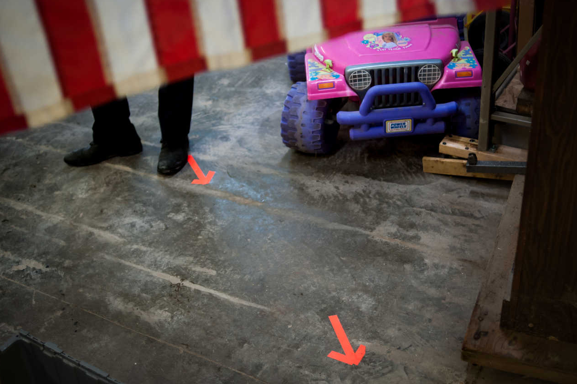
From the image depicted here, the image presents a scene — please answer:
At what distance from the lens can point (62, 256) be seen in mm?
3343

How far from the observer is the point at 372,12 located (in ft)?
3.39

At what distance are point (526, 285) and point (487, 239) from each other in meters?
1.37

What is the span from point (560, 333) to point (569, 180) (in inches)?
28.3

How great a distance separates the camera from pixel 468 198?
3.50 metres

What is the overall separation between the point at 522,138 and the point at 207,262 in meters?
2.45

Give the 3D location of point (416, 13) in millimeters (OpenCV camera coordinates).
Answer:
(278, -389, 1057)

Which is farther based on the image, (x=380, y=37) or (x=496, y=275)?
(x=380, y=37)

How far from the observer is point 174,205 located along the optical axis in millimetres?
3725

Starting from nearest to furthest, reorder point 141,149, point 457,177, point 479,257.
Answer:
point 479,257 < point 457,177 < point 141,149

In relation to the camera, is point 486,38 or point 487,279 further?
point 486,38

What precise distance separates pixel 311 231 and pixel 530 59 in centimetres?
193

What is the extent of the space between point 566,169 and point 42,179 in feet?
13.1

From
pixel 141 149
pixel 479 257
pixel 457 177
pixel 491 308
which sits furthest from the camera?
pixel 141 149

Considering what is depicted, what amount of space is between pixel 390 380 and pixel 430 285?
69 cm

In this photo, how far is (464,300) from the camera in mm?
2731

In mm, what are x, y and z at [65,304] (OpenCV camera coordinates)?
(-1343, 679, 2971)

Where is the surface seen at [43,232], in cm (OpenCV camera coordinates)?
(-178, 30, 358)

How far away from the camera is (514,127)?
359 centimetres

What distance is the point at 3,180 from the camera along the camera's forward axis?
421cm

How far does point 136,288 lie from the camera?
3033mm

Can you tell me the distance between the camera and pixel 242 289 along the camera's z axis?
2946 mm

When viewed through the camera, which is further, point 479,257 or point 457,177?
point 457,177
